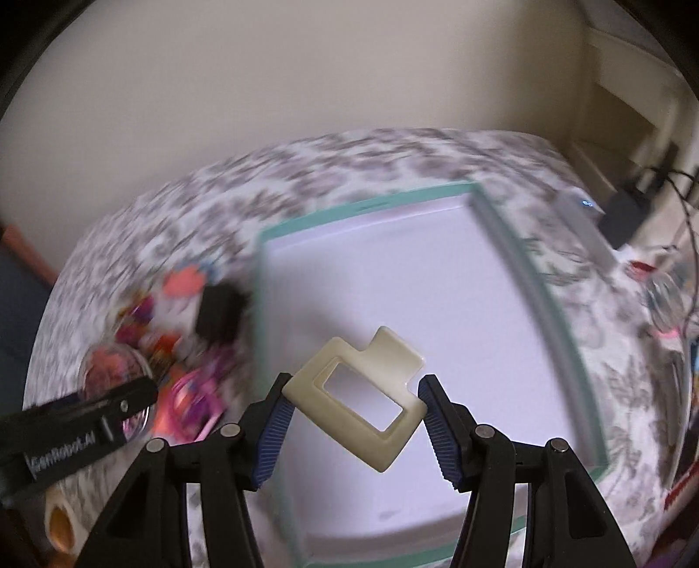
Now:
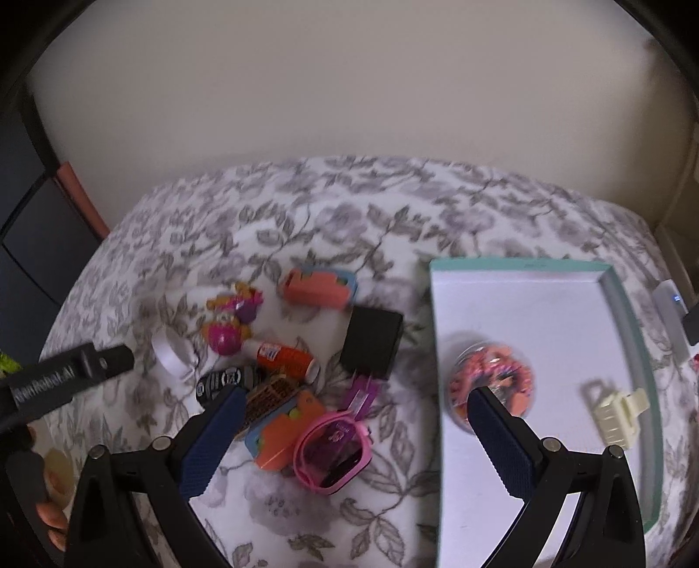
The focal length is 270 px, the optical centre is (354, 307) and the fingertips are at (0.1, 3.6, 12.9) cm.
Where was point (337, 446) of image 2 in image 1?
[199, 407]
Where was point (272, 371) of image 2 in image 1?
[157, 355]
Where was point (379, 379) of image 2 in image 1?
[229, 344]
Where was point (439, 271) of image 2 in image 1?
[271, 239]
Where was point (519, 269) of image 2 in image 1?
[356, 214]
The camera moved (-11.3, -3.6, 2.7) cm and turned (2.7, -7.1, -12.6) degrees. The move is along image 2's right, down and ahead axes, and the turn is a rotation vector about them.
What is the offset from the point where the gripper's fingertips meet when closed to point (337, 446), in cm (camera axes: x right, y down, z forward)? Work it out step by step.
Match in image 1: (199, 407)
Lens distortion: too large to triangulate
Depth by eye ≈ 17.9 cm
Right of the camera ≈ -1.2 cm
Down from the camera ≈ 10.1 cm
Offset = (right, down, depth) - fingertips = (-1.2, 10.1, 17.9) - (0.1, 3.6, 12.9) = (-1.3, 6.5, 5.0) cm
If I closed now, would that point be between the fingertips? no
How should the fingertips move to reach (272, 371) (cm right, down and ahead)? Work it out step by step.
Match in image 1: (157, 355)
Lens distortion: too large to triangulate
Depth by eye ≈ 21.4 cm
Right of the camera ≈ -6.8 cm
Down from the camera ≈ 5.3 cm
Offset = (right, down, depth) - fingertips = (-6.8, 5.3, 21.4) - (0.1, 3.6, 12.9) = (-6.9, 1.7, 8.5) cm
If I closed now, would that point be between the fingertips? no
